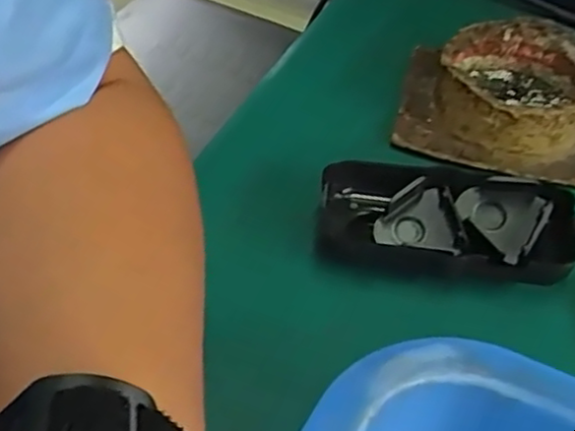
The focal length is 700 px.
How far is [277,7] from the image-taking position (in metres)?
0.902

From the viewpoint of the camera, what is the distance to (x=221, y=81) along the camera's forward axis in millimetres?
928

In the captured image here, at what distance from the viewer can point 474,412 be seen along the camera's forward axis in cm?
23.1

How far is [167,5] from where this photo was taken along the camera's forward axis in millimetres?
959

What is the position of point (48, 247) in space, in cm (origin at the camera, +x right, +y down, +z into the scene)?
(-9.2, 1.2, 26.6)

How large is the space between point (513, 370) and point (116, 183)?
0.157 metres

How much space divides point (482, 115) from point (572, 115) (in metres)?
0.041

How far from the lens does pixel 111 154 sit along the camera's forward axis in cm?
27.1

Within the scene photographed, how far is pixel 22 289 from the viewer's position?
263 mm

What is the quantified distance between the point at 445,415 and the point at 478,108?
0.176 m

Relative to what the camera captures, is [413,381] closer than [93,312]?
Yes

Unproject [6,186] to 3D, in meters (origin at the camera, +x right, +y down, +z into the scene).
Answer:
(-0.107, -0.011, 0.263)

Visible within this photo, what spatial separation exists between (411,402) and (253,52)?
2.393 feet

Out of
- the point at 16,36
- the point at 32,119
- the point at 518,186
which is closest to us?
the point at 16,36

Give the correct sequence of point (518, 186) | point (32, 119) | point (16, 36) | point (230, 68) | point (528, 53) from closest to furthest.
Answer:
point (16, 36), point (32, 119), point (518, 186), point (528, 53), point (230, 68)

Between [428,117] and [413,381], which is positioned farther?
[428,117]

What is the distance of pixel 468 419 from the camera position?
0.232 m

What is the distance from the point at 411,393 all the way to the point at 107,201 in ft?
0.431

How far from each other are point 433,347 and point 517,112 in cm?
15.8

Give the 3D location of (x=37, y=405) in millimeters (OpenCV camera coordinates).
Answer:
(-63, 48, 173)

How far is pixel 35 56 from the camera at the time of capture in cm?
24.0

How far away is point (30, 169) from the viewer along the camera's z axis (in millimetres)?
264

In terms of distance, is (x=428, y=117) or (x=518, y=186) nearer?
(x=518, y=186)
